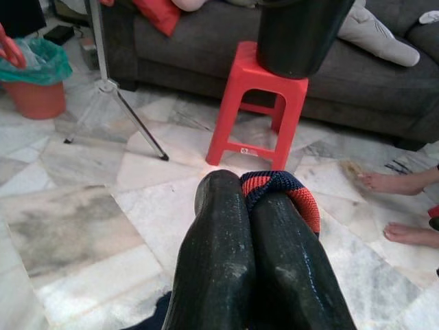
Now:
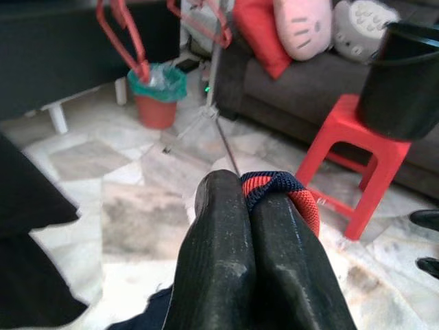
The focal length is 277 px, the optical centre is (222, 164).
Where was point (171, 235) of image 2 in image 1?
[106, 230]
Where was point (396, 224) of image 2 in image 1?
[307, 153]
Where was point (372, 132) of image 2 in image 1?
[276, 75]
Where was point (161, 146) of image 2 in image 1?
[60, 137]
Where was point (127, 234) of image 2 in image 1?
[53, 247]
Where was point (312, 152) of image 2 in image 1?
[225, 106]
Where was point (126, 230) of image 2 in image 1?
[51, 243]
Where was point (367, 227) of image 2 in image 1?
[287, 163]
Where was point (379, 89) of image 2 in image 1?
[274, 31]
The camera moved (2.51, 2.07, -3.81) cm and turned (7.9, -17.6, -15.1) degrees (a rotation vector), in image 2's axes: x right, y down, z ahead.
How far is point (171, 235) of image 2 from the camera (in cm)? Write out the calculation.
Same point in image 1: (106, 230)
Lens distortion: small
Corrected for the turn = (106, 230) rotated by (-7.9, 17.6, 15.1) degrees = (177, 244)
Parallax in y = 244 - 235 = 9 px, too small to triangulate
Estimated depth: about 96.6 cm
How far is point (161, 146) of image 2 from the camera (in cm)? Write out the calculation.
Same point in image 1: (60, 137)
Lens distortion: small
Corrected for the turn = (60, 137) rotated by (-7.9, 17.6, 15.1) degrees = (166, 150)
Parallax in x = 166 - 161 = 5 px, too small to triangulate
Estimated depth: about 131.0 cm
